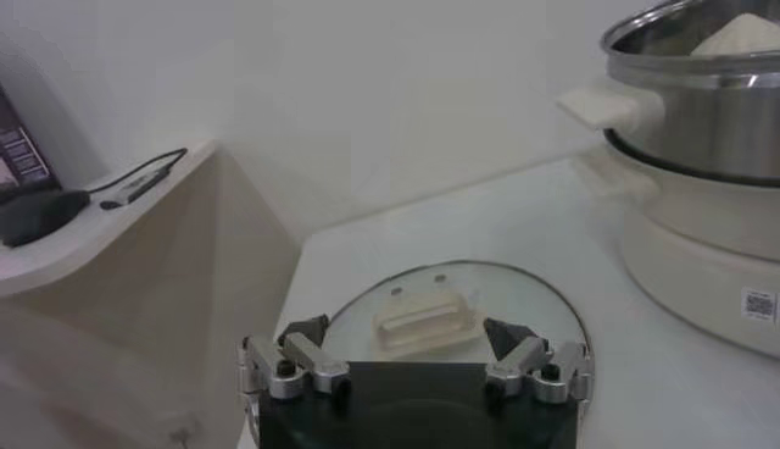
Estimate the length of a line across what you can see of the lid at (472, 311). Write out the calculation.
Real size ≈ 26.4 cm
Endpoints: (342, 309), (576, 314)
Size in the image = √((576 - 342)² + (314 - 309)²) = 234 px
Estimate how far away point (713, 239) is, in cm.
27.7
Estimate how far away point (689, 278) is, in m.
0.310
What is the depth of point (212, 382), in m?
0.919
